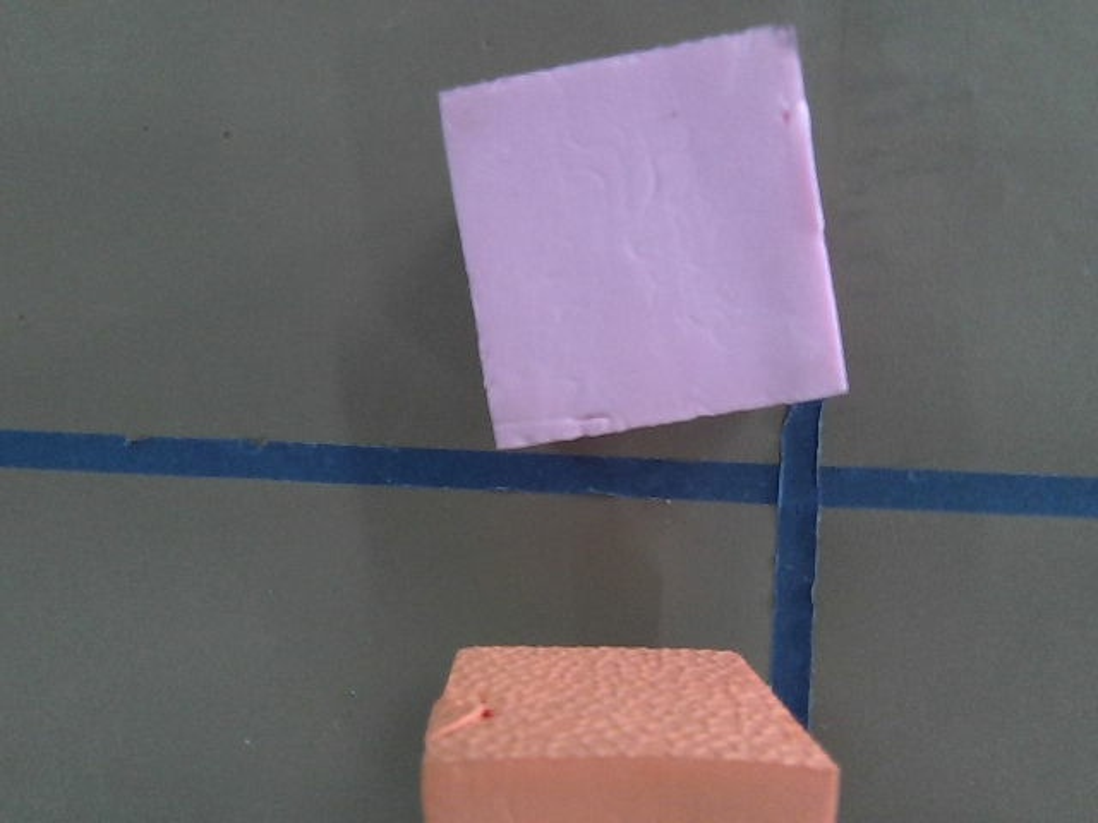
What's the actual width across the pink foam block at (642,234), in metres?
That'd be about 0.058 m.
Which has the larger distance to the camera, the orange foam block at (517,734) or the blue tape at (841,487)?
The blue tape is the farther one.
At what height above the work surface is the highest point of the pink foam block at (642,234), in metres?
Its top is 0.060 m up.
